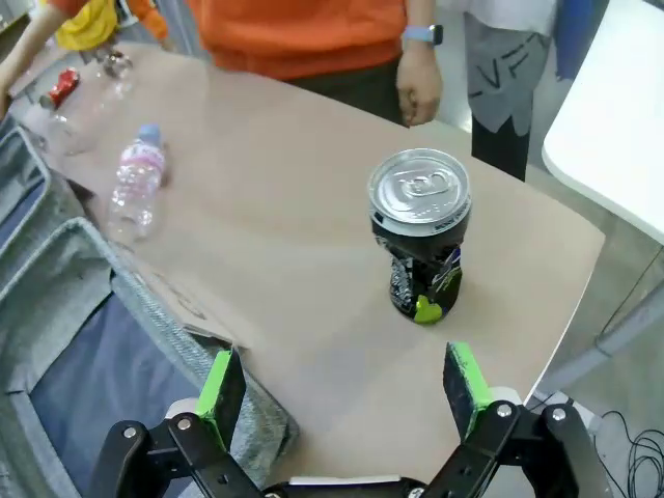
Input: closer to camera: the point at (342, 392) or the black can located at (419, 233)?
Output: That would be the black can located at (419, 233).
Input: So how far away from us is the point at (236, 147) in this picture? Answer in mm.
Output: 443 mm or so.
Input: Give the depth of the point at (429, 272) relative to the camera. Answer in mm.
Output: Depth: 228 mm.
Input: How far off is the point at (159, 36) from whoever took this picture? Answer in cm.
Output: 240.2 cm from the camera.
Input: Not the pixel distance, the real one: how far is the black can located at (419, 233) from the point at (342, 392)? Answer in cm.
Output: Looks like 14.6 cm.
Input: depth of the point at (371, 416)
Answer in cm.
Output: 25.5 cm, roughly.
